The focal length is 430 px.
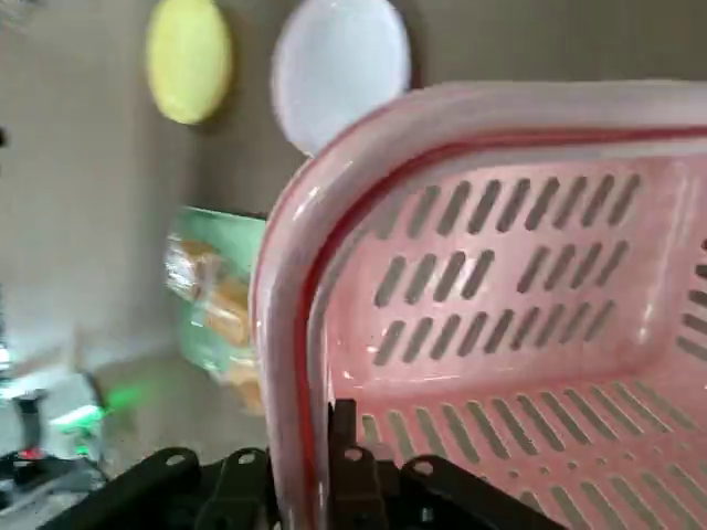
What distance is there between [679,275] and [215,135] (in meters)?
0.56

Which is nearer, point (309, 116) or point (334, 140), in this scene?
point (334, 140)

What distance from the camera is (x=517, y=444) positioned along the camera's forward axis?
0.755ft

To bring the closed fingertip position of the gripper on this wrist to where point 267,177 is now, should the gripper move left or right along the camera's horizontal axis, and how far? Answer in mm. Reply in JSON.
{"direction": "left", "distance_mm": 105}

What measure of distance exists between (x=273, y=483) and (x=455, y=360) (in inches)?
7.49

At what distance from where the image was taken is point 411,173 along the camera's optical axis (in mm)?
83

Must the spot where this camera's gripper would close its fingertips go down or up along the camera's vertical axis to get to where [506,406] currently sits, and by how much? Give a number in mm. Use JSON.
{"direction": "down", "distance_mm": 29}

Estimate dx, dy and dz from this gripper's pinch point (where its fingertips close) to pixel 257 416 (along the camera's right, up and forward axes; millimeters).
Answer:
(-138, -172, 489)

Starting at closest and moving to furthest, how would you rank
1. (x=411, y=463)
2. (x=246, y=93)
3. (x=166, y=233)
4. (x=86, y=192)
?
(x=411, y=463), (x=246, y=93), (x=166, y=233), (x=86, y=192)

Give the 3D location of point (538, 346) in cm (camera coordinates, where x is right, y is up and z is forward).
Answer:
(11.9, -5.2, 27.7)

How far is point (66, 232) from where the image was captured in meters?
0.93

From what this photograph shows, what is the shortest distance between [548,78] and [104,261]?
843 millimetres

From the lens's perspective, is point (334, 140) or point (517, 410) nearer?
point (334, 140)

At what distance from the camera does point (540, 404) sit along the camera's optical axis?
10.05 inches

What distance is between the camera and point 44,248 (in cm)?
101.7

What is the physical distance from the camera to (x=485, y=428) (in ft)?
0.79

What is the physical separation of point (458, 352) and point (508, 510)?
18.6 centimetres

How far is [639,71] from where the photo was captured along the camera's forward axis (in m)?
0.32

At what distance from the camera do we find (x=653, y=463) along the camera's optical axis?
0.21 metres

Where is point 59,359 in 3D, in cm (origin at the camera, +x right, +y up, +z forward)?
(-74.1, -23.2, 106.3)

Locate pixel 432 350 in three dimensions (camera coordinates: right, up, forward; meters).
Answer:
(0.048, -0.052, 0.267)

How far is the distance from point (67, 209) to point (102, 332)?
27.7 cm

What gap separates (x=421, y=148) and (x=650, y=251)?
25.0cm

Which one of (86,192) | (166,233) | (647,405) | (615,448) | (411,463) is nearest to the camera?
(411,463)

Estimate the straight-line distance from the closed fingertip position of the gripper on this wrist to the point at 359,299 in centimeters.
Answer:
10.0

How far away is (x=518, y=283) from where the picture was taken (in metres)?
0.26

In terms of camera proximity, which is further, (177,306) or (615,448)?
(177,306)
